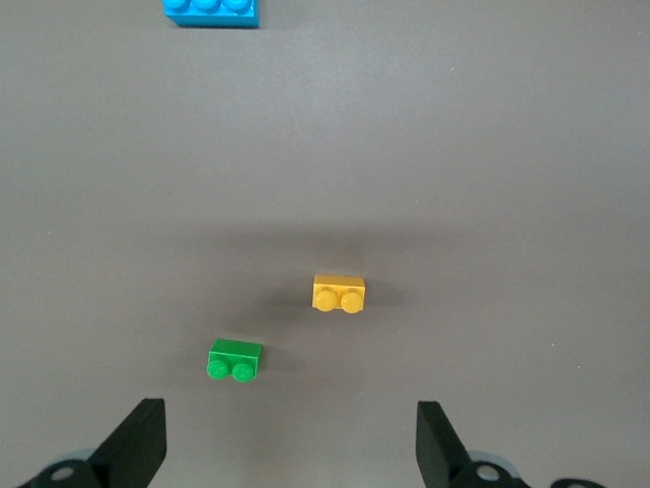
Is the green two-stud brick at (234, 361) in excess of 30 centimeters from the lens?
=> yes
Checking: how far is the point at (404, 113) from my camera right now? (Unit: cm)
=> 50.8 centimeters
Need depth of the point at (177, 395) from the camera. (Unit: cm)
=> 59.1 centimeters
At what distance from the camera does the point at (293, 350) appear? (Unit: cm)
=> 57.7 centimeters
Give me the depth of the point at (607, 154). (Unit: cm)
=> 52.1 centimeters
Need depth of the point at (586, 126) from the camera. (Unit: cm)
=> 51.3 centimeters
